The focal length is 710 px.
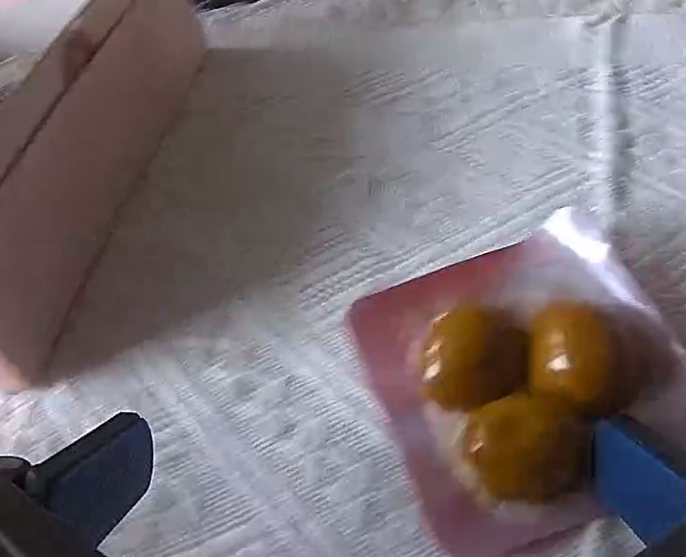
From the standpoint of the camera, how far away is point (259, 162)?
0.853 feet

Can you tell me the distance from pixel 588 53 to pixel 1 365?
0.237 metres

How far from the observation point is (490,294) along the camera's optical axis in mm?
192

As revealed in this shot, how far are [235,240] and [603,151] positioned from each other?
12.4cm

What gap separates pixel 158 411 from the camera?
0.638ft

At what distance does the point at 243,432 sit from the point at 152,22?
18.8 centimetres

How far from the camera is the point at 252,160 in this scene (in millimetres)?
262

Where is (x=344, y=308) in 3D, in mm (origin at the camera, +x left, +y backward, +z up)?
(-1, -203, -8)

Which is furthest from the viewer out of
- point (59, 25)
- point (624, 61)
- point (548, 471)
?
point (59, 25)

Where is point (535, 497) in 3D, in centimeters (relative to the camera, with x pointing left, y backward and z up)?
(-4.1, -14.5, -4.7)

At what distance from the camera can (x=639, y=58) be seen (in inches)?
9.76

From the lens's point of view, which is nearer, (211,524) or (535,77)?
(211,524)

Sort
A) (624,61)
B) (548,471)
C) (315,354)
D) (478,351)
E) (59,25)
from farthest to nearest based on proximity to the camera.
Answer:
(59,25), (624,61), (315,354), (478,351), (548,471)

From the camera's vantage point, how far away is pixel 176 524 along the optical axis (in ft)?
0.554

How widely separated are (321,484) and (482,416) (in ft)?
0.140

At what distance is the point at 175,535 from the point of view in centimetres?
16.7

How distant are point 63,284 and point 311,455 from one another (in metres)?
0.108

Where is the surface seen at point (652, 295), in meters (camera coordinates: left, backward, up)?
(-0.082, -0.177, -0.005)

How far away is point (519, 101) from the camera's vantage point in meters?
0.248

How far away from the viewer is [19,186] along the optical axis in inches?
8.14

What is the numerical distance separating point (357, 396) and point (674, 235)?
0.100 m

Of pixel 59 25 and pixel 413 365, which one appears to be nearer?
pixel 413 365

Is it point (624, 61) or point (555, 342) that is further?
point (624, 61)
